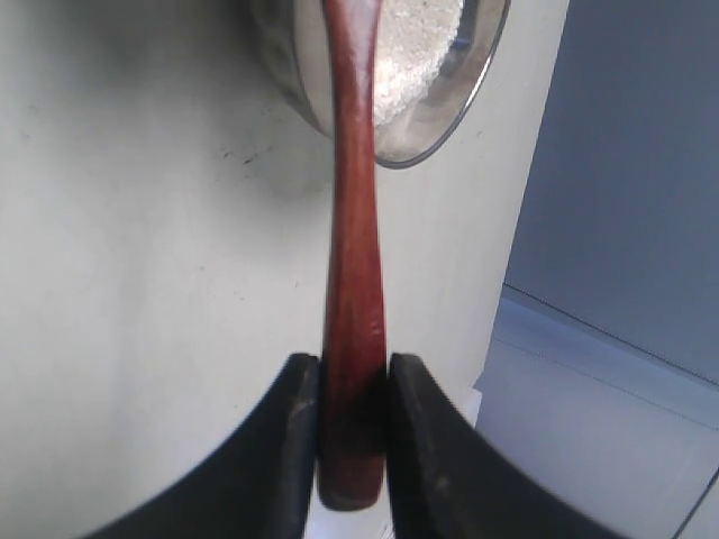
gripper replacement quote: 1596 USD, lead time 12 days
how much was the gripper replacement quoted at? The gripper replacement was quoted at 1596 USD.
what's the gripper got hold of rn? It's holding a long, glossy reddish-brown handle, likely a spoon's.
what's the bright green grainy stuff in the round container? The grainy stuff in the container is white, not green.
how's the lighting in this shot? Dim and soft, with shadows
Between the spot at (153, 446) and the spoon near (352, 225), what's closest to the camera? The spoon near (352, 225) sits closer.
